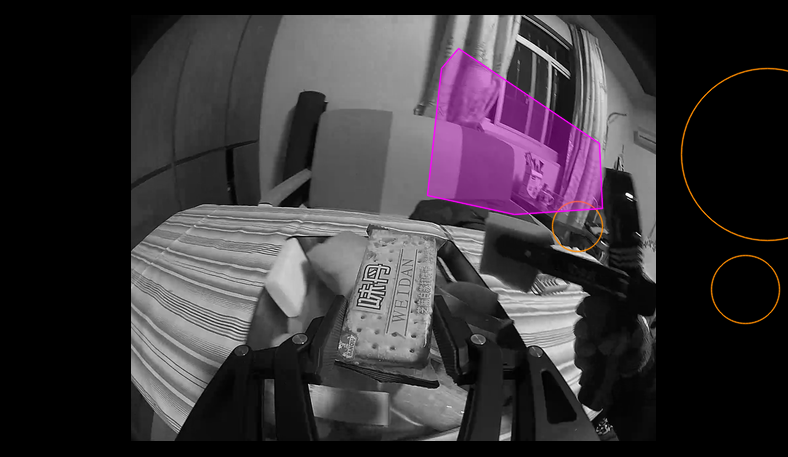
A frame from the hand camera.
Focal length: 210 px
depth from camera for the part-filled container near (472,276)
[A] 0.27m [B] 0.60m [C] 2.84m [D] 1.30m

A

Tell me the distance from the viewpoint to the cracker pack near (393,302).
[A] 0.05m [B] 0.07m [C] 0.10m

C

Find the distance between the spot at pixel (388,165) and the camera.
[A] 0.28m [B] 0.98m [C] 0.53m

B

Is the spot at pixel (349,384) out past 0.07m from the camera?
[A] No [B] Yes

B

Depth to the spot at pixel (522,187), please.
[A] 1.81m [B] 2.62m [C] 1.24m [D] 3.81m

C

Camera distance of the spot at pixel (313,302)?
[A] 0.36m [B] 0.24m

B

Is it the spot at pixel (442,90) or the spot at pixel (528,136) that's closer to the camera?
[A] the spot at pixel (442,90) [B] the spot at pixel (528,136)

A

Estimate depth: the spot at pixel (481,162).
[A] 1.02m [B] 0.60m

A

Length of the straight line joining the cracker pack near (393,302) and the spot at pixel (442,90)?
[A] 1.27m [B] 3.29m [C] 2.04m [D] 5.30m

A

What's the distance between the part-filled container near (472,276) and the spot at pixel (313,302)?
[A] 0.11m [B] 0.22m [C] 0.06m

B

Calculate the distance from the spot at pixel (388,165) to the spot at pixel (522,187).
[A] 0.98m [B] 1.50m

A

